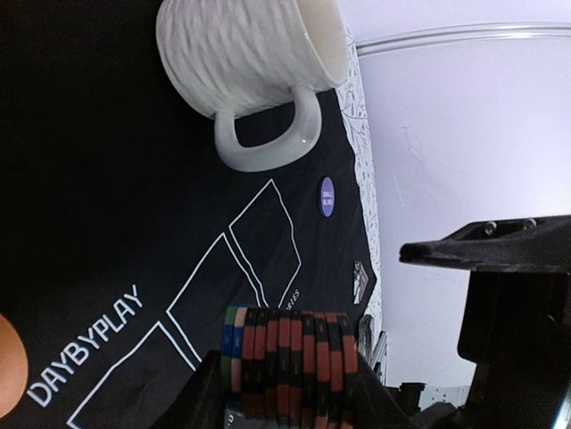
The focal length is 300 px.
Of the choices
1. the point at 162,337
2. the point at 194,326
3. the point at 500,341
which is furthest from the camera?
the point at 194,326

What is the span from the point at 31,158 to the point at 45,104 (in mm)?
24

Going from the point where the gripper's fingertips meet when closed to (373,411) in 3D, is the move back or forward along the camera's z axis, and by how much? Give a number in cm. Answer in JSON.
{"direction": "back", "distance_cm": 3.8}

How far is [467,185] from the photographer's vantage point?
60.1cm

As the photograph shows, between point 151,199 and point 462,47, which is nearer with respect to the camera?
point 151,199

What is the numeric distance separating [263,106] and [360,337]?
0.429 m

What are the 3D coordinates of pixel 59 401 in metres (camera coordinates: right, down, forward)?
(-0.095, 0.081, 0.086)

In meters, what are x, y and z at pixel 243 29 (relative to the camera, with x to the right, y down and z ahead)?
(-0.019, -0.084, 0.124)

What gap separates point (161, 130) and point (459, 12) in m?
0.635

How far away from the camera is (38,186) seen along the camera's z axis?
0.092 m

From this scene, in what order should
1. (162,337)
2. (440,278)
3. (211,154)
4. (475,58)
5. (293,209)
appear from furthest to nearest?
(440,278), (475,58), (293,209), (211,154), (162,337)

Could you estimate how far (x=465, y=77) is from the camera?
0.558 meters

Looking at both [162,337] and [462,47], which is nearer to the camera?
[162,337]

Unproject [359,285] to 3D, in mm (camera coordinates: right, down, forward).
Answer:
(130, 127, 492)

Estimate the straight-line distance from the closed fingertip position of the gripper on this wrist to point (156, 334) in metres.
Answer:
0.081

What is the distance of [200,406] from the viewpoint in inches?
2.28

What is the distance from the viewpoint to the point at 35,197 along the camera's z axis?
91 millimetres

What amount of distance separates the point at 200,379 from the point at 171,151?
12.3cm

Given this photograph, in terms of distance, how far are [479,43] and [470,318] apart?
2.258 feet

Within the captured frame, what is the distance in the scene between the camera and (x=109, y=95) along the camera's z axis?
0.396ft

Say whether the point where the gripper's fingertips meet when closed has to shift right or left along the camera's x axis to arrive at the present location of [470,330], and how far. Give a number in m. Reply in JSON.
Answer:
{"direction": "right", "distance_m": 0.094}

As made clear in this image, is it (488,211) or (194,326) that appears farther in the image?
(488,211)

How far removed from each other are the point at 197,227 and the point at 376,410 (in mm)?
142

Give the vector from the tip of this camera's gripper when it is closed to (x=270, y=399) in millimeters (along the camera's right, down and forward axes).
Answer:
(-3, -4, -26)

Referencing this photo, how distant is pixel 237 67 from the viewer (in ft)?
0.455

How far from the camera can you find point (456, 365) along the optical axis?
2.202ft

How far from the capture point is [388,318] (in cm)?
74.2
